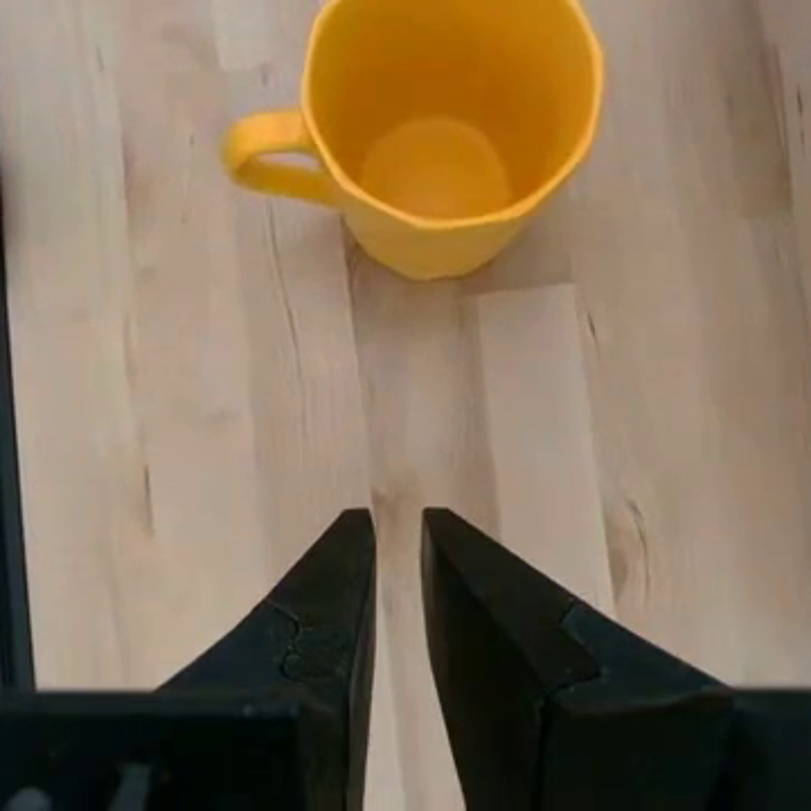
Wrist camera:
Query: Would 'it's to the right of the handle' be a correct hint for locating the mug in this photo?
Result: Yes.
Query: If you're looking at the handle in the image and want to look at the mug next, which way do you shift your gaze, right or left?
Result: Right.
